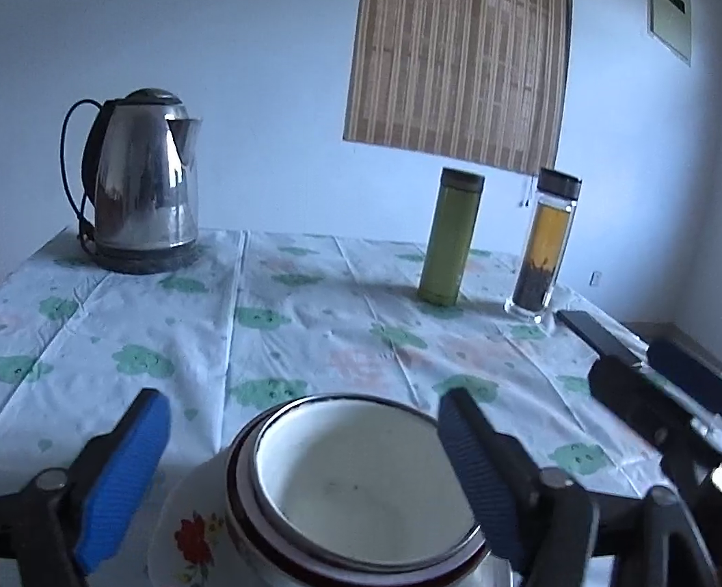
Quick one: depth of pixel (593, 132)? Approximately 2.02 meters.
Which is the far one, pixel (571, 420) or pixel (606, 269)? That's pixel (606, 269).
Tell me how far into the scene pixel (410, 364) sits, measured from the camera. 0.42 meters, roughly.
